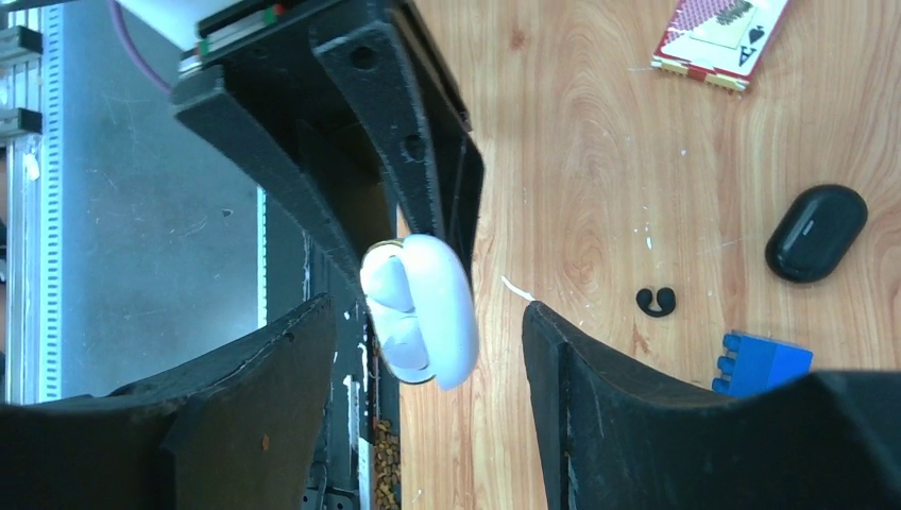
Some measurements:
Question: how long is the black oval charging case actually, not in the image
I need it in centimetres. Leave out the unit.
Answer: 6.5

